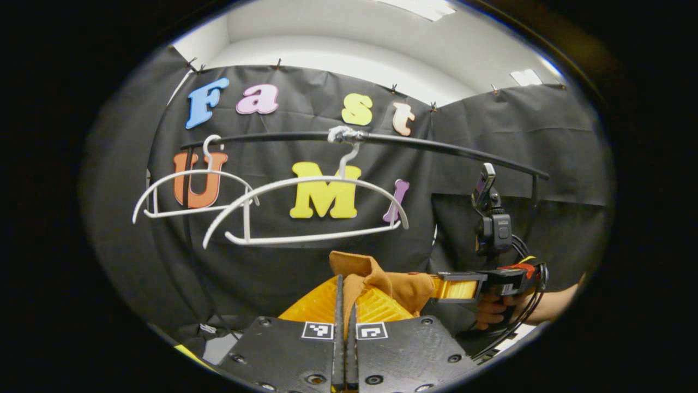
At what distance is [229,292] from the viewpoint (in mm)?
653

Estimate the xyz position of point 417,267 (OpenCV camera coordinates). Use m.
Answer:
(0.427, 0.477, 0.936)

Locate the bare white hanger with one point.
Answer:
(306, 210)

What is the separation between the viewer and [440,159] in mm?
883

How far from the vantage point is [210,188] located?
1.927 ft

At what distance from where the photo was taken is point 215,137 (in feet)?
0.87

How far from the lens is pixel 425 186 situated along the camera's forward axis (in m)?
0.88

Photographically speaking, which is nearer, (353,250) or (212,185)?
(212,185)

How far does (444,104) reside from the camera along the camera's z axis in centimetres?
89.7

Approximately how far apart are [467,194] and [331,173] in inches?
29.24

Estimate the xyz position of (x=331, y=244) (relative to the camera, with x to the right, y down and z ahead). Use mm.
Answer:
(-82, 256, 835)

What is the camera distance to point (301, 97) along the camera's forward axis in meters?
0.73

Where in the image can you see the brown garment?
(405, 286)

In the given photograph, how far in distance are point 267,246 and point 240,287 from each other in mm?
344

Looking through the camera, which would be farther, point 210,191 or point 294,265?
point 294,265

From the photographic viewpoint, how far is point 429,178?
892 millimetres

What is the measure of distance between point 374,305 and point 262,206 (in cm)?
72.9

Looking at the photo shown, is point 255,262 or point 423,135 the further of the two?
point 423,135

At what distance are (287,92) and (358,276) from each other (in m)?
0.94
